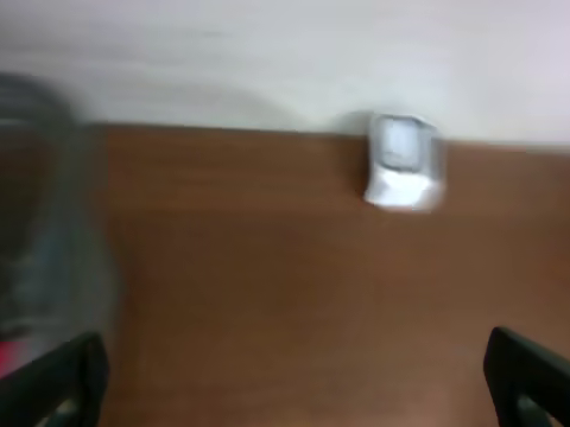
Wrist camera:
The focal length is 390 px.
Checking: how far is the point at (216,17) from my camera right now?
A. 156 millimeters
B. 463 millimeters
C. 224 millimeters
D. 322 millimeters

B.

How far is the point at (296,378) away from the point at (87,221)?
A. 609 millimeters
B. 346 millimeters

B.

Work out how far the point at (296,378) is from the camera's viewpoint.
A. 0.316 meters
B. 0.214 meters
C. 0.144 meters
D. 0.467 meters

D.

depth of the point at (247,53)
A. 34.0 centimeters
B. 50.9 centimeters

B.

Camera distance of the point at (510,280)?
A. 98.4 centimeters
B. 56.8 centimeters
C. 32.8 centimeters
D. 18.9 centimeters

B.

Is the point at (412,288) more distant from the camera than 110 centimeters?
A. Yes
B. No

B.

